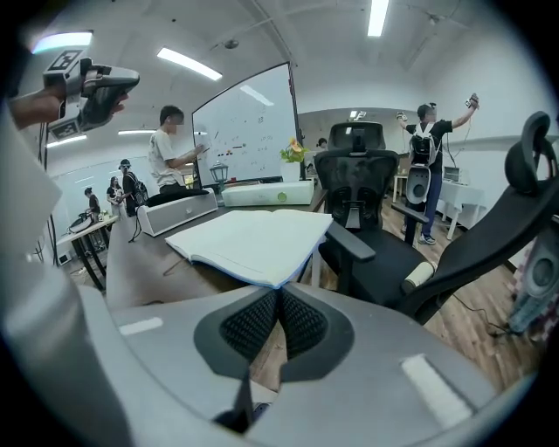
Report the depth value at the spot at [196, 224]. Measure in cm. Round it. Leave out the unit.
32
Depth of the spot at [175, 173] from the viewer, in cm? Round it. Leave out the unit.
97
What is the distance between the camera and the spot at [354, 222], in cm? Round it. Leave out the unit.
85
Need depth of the spot at [374, 245] from the camera. Measure in cm. Round it. Leave out the unit.
62
